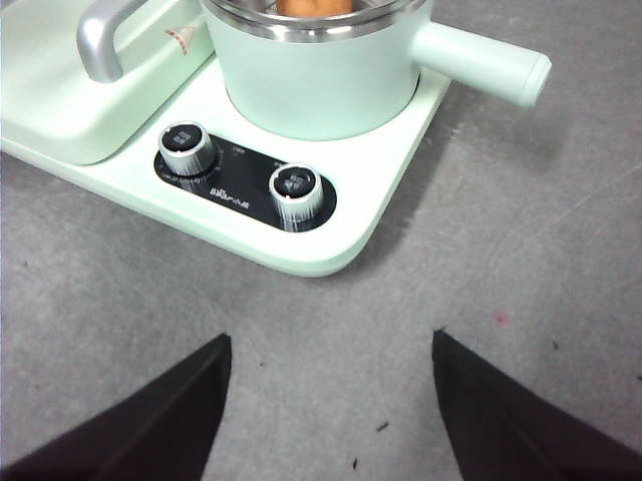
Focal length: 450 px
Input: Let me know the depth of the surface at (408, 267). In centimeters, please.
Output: 33.1 cm
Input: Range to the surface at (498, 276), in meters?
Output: 0.325 m
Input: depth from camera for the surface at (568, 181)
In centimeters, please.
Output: 36.8 cm
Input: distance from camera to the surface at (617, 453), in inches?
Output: 2.7 in
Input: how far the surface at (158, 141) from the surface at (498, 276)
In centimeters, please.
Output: 25.2 cm
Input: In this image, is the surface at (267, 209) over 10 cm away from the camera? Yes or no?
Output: yes
